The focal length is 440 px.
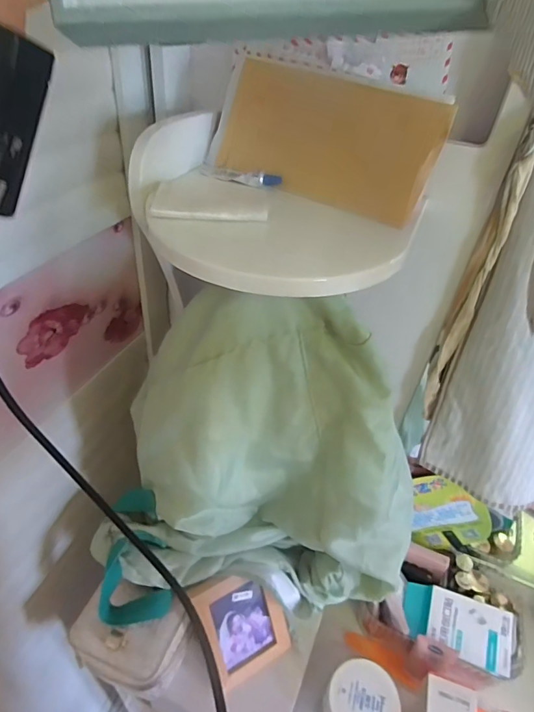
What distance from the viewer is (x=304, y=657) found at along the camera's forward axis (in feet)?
2.114

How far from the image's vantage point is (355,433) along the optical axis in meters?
0.438

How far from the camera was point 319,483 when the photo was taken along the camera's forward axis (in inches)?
20.47

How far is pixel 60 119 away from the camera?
0.402m

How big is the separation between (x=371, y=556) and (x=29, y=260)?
503mm

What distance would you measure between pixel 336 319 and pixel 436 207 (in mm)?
190

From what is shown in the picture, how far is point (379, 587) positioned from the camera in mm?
588

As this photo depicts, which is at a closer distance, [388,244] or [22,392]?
[388,244]

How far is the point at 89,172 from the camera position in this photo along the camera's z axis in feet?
1.532

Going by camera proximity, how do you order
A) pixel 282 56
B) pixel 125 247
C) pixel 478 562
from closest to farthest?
pixel 282 56
pixel 125 247
pixel 478 562

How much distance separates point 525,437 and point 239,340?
36.6 centimetres

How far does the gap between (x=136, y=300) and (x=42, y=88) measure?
1.566 feet

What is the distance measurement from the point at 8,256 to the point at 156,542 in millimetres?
379

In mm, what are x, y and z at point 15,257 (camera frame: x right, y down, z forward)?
(-236, -92, 411)

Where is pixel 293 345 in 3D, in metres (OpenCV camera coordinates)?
(0.026, -0.010, 0.425)

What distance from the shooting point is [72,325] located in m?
0.524

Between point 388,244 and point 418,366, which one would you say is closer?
point 388,244

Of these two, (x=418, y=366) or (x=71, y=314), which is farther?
(x=418, y=366)

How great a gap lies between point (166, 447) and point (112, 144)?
1.134 ft

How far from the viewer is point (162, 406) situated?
467 millimetres

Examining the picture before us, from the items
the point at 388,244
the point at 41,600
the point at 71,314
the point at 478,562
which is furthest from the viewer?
the point at 478,562

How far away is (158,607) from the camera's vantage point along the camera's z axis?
1.938 feet

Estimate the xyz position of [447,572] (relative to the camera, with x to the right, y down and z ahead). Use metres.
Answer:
(0.304, 0.364, 0.737)
